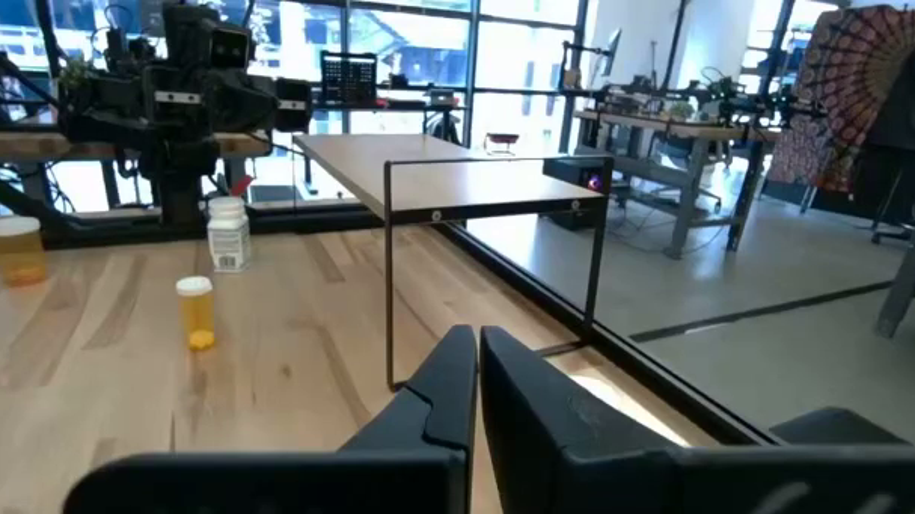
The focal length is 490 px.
Is the white cap seen at (193, 285) left or right of the gripper, and by how much? I need it in m. Leave out the unit. Use signs: + is left.
=> 0.216
What forward advance puts the fingertips level with the white cap seen at (193, 285)? I need it in m. Leave out the unit.
=> 0.282
